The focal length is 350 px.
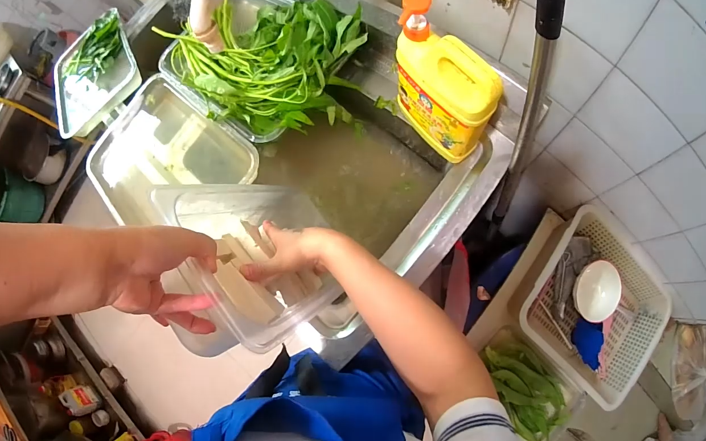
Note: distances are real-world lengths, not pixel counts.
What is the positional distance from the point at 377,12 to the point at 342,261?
0.399 m

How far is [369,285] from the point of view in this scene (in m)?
0.356

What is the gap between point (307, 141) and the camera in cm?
71.9

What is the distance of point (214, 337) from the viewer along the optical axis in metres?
0.298

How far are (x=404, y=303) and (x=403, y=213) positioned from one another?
35.8 centimetres

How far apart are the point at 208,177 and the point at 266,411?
44.9 centimetres

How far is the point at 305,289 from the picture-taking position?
47.2cm

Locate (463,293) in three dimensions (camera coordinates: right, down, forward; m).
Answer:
(0.233, 0.147, 0.687)

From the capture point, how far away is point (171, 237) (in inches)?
8.45

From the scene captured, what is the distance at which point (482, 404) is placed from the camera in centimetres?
26.9

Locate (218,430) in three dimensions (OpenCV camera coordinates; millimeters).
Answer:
(-96, 168, 225)

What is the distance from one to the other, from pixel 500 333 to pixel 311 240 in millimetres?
570

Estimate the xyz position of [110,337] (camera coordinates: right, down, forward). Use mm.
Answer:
(-1216, 630, 1412)

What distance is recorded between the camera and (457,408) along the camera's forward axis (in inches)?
10.72

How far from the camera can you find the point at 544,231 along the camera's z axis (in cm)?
75.5

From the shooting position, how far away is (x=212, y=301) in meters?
0.244

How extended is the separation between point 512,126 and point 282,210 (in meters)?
0.394
